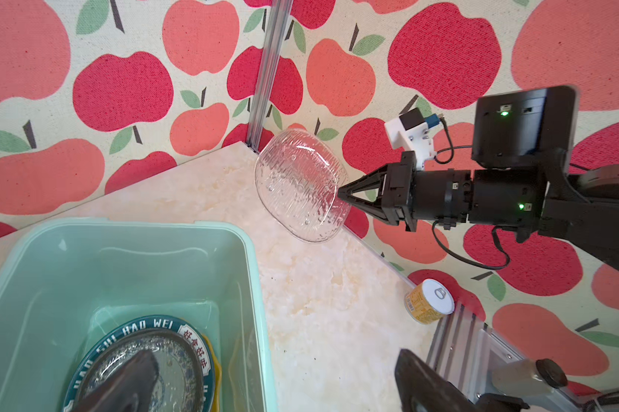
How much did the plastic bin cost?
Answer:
I can't tell its price from the photo.
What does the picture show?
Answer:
A black robot arm holds a clear, ridged container over a pale tabletop, with a mint-green bin nearby and an apple-patterned backdrop behind.
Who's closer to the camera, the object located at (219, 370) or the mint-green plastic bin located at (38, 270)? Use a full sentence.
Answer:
Comparing the object located at (219, 370) and the mint-green plastic bin located at (38, 270), the smaller distance from the camera belongs to the mint-green plastic bin.
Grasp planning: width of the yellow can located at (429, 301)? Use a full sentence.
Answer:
Side to side, the width of the yellow can located at (429, 301) is about 0.097 m.
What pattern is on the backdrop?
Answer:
Red and pink apples with leaves
